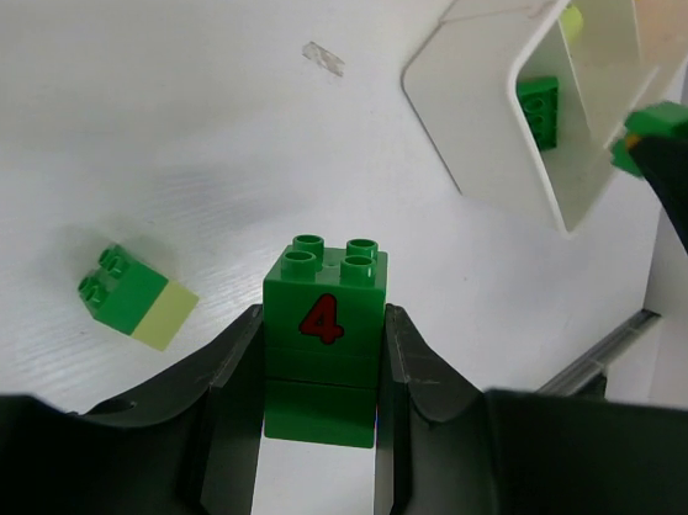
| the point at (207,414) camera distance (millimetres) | 84 |
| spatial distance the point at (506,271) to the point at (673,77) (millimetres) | 200 |
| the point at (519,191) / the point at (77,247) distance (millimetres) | 258 |
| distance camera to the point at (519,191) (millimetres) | 314 |
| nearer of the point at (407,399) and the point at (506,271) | point at (407,399) |
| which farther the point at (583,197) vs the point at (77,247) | point at (583,197) |
